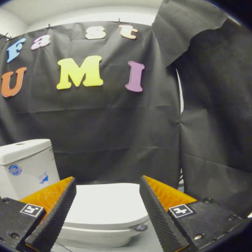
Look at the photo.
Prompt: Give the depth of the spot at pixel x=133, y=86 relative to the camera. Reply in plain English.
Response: Looks like 1.013m.

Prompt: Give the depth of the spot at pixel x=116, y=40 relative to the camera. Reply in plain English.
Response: Looks like 0.920m.

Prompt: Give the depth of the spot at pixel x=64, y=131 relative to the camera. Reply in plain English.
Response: Looks like 0.965m.

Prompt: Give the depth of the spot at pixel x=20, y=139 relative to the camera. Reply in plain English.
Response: Looks like 0.814m.

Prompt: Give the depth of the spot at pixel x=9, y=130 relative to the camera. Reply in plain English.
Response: Looks like 0.748m.

